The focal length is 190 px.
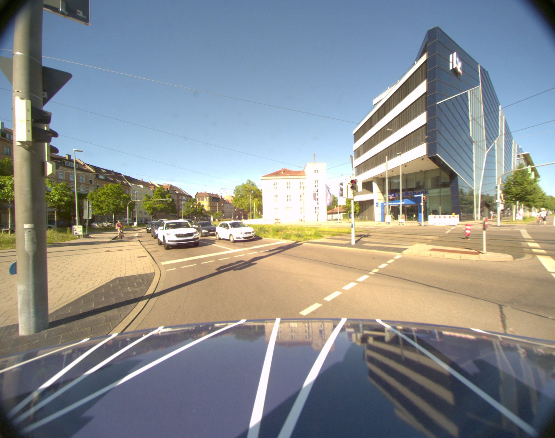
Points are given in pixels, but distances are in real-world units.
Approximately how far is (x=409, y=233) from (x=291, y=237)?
376 inches

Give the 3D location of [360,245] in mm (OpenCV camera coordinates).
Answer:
(4191, 1243, 9945)

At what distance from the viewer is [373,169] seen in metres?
35.2

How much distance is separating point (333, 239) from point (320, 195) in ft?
134

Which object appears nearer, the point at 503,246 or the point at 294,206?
the point at 503,246

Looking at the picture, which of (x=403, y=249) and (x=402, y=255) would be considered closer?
(x=402, y=255)

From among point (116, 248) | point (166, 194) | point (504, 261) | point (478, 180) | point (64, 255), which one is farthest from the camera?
point (166, 194)

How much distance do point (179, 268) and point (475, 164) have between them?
142ft

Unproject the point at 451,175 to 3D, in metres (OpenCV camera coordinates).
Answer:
(23.21, -6.13, 26.22)

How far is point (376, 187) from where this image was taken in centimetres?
3591

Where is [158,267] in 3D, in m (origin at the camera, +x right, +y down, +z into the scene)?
(-4.61, 1.77, 7.46)

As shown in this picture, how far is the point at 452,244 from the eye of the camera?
9.29 metres

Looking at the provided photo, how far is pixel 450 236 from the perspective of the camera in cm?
1294

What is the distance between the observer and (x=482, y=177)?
33915 millimetres

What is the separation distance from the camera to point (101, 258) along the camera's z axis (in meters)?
8.89

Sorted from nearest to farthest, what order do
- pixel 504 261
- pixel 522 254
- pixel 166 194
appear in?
1. pixel 504 261
2. pixel 522 254
3. pixel 166 194

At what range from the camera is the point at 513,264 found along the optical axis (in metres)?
5.57

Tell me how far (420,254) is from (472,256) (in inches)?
56.2

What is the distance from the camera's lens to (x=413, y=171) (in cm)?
3215

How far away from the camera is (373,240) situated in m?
11.6

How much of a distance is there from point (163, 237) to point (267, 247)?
5646 millimetres

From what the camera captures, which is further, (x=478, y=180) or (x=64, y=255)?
(x=478, y=180)

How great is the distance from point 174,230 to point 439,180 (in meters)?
39.6
